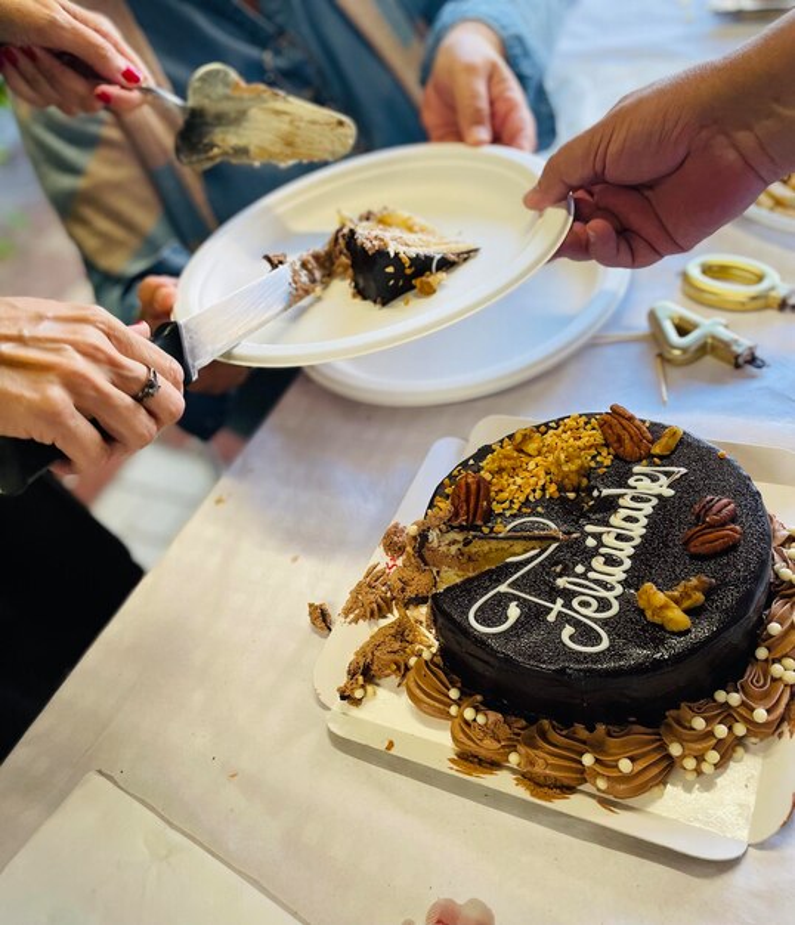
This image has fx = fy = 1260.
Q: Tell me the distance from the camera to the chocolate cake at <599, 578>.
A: 0.551 meters
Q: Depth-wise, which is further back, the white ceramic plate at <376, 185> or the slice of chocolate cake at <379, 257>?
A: the white ceramic plate
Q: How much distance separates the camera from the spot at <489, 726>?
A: 0.551 meters
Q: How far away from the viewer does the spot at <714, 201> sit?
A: 0.645 meters
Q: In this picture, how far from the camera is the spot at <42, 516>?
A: 0.721 meters
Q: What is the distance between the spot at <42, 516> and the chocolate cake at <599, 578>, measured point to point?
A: 0.338 meters
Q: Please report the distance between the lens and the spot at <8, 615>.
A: 0.693 meters
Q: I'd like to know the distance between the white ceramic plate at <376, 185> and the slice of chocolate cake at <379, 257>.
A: 0.132 meters
